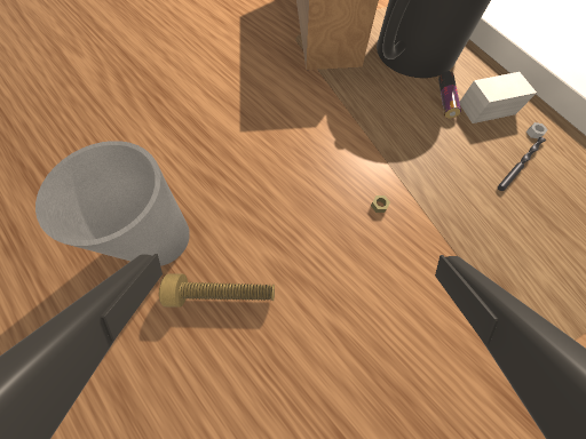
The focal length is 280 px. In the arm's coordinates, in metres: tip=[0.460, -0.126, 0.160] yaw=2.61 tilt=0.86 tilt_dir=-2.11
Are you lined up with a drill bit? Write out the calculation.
Drill bit: pixel (520, 166)
Where the gripper would land if lowered straight down: (295, 304)
Offset right in the picture ≈ 0.197 m
Offset up in the picture ≈ 0.119 m
Picture right, in the arm's axes = (cos(yaw), sin(yaw)) = (cos(2.61), sin(2.61)) = (-0.862, 0.507)
Picture up, in the arm's axes = (-sin(yaw), cos(yaw)) = (-0.507, -0.862)
Move = offset right × picture right + offset up × picture up = 0.197 × (-0.862, 0.507) + 0.119 × (-0.507, -0.862) = (-0.230, -0.003) m
Goal = tip + move = (0.460, -0.126) + (-0.230, -0.003) = (0.230, -0.129) m
Distance to move = √((-0.230)² + (-0.003)²) = 0.230 m
Lined up (within 0.02 m)? 0.230 ≥ 0.02, so no
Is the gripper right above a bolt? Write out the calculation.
Bolt: pixel (182, 289)
Where the gripper would land if lowered straight down: (295, 304)
Offset right in the picture ≈ -0.078 m
Offset up in the picture ≈ 0.007 m
Picture right, in the arm's axes = (cos(yaw), sin(yaw)) = (cos(2.61), sin(2.61)) = (-0.862, 0.507)
Picture up, in the arm's axes = (-sin(yaw), cos(yaw)) = (-0.507, -0.862)
Move = offset right × picture right + offset up × picture up = -0.078 × (-0.862, 0.507) + 0.007 × (-0.507, -0.862) = (0.064, -0.046) m
Goal = tip + move = (0.460, -0.126) + (0.064, -0.046) = (0.524, -0.172) m
Distance to move = √(0.064² + (-0.046)²) = 0.079 m
Lined up (within 0.02 m)? 0.079 ≥ 0.02, so no
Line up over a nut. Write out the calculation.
Nut: pixel (382, 200)
Where the gripper would land if lowered straight down: (295, 304)
Offset right in the picture ≈ 0.073 m
Offset up in the picture ≈ 0.086 m
Picture right, in the arm's axes = (cos(yaw), sin(yaw)) = (cos(2.61), sin(2.61)) = (-0.862, 0.507)
Picture up, in the arm's axes = (-sin(yaw), cos(yaw)) = (-0.507, -0.862)
Move = offset right × picture right + offset up × picture up = 0.073 × (-0.862, 0.507) + 0.086 × (-0.507, -0.862) = (-0.107, -0.037) m
Goal = tip + move = (0.460, -0.126) + (-0.107, -0.037) = (0.353, -0.163) m
Distance to move = √((-0.107)² + (-0.037)²) = 0.113 m
Lined up before moving (within 0.02 m)? 0.113 ≥ 0.02, so no
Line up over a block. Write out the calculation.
Block: pixel (496, 97)
Where the gripper would land if lowered straight down: (295, 304)
Offset right in the picture ≈ 0.179 m
Offset up in the picture ≈ 0.179 m
Picture right, in the arm's axes = (cos(yaw), sin(yaw)) = (cos(2.61), sin(2.61)) = (-0.862, 0.507)
Picture up, in the arm's axes = (-sin(yaw), cos(yaw)) = (-0.507, -0.862)
Move = offset right × picture right + offset up × picture up = 0.179 × (-0.862, 0.507) + 0.179 × (-0.507, -0.862) = (-0.245, -0.064) m
Goal = tip + move = (0.460, -0.126) + (-0.245, -0.064) = (0.215, -0.190) m
Distance to move = √((-0.245)² + (-0.064)²) = 0.253 m
Lined up before moving (within 0.02 m)? 0.253 ≥ 0.02, so no
